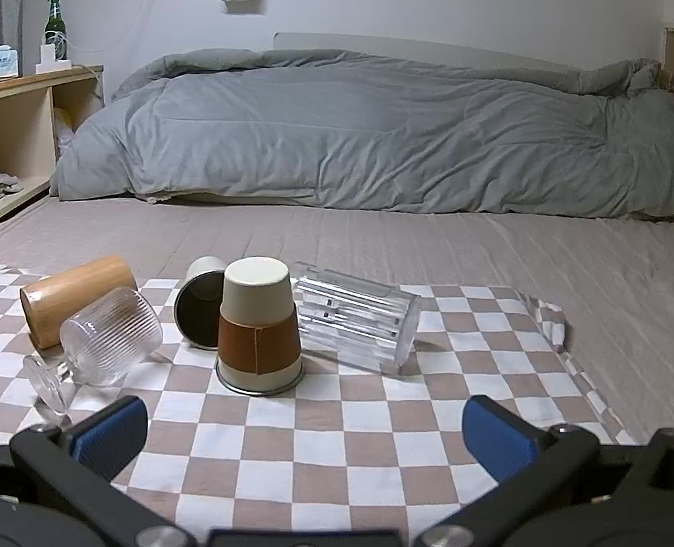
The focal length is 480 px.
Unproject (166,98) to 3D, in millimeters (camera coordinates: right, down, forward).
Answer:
(-433, -453, 1154)

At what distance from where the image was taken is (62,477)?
66mm

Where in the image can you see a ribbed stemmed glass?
(105, 342)

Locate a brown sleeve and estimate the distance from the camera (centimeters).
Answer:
[257,325], 40.5 centimeters

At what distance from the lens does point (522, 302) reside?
601 mm

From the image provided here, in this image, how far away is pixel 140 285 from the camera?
59.4 cm

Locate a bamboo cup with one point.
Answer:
[77, 297]

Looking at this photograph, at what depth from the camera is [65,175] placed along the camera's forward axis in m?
1.047

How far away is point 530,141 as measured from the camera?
3.943 ft

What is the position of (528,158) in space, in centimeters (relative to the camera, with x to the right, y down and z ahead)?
(49.5, -29.5, 117.7)

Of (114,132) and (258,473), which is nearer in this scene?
(258,473)

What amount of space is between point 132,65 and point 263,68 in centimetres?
45.0

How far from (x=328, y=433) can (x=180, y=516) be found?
0.138 metres

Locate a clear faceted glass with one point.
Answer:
[355, 322]

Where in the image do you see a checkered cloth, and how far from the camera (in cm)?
(364, 433), 38.4 cm

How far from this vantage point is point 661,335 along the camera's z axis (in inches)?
26.21

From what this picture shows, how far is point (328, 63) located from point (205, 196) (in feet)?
1.843

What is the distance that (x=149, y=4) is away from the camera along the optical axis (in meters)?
1.287

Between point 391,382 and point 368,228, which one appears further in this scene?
point 368,228

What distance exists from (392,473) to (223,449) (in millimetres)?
132

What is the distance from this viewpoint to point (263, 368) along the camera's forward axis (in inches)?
16.38

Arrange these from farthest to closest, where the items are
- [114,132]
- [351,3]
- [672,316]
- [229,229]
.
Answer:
[351,3] → [114,132] → [229,229] → [672,316]
